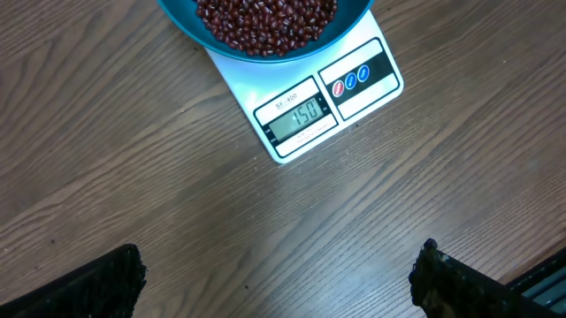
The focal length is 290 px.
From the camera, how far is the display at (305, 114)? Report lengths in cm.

28.5

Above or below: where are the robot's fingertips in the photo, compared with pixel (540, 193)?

below

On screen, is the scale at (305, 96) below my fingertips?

no

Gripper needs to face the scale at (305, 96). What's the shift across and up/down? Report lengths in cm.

2.1 to the right, 0.4 up

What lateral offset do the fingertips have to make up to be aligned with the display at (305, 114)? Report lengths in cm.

2.2 to the right

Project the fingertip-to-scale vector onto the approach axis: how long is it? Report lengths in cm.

20.7

